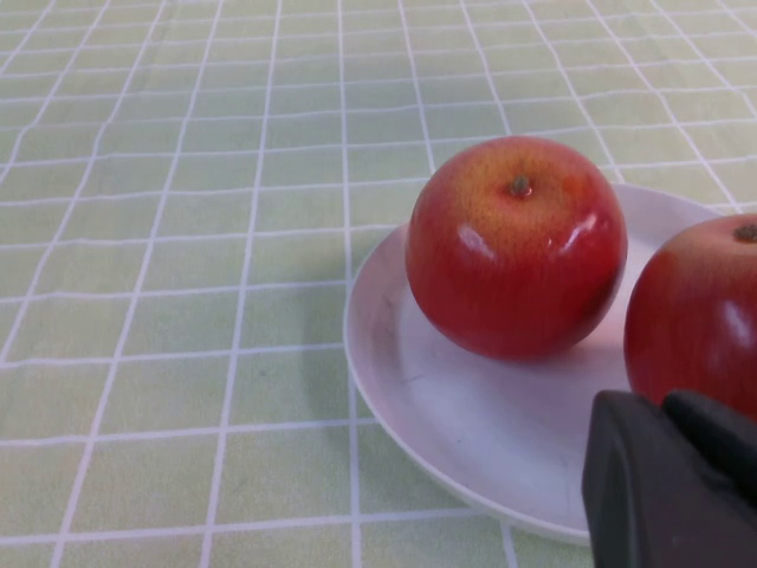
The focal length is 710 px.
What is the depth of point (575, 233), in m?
0.23
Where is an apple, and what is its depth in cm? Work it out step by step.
Location: (517, 246)
Edge pixels: (488, 357), (543, 140)
Span in pixels = √((543 - 488)² + (357 - 140)²) = 224 px
Real span ≈ 7.9 cm
Distance = focal length · real span / span in pixels = 710 · 7.9 / 224 = 25.0 cm
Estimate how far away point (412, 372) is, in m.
0.28
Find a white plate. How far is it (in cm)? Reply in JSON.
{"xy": [472, 438], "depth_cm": 25.6}
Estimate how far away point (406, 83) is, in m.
0.47
